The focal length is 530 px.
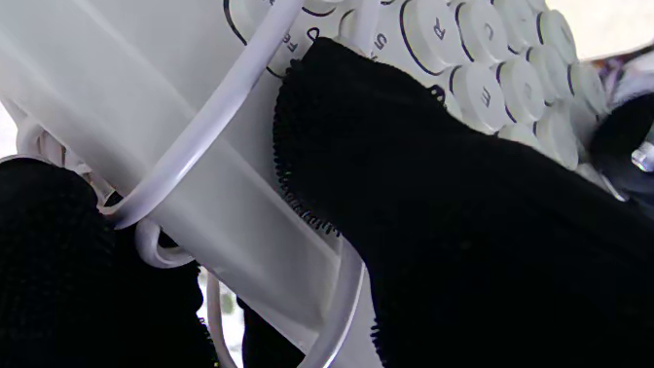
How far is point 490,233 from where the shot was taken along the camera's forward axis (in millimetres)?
64

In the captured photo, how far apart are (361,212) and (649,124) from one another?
0.627 feet

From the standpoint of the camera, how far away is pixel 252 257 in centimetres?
9.7

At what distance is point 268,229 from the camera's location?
0.101 metres

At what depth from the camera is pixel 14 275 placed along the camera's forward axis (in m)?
0.067

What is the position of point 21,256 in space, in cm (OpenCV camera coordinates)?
(-4.3, 1.0, 6.8)

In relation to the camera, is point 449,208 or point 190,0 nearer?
point 449,208

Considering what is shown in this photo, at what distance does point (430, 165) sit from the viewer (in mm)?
73

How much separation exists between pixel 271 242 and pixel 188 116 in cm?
2.8

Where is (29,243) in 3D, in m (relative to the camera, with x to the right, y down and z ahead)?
(-0.042, 0.008, 0.068)

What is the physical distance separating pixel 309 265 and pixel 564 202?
55 mm

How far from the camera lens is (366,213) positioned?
0.075 metres

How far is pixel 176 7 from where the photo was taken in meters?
0.099

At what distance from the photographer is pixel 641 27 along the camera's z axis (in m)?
0.827

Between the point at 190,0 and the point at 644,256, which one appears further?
the point at 190,0

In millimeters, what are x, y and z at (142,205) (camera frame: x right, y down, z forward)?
(-30, 3, 84)

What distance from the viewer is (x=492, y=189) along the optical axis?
67 mm

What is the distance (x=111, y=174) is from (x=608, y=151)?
0.202m

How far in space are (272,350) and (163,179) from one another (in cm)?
4.9

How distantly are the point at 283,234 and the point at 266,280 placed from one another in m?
0.010
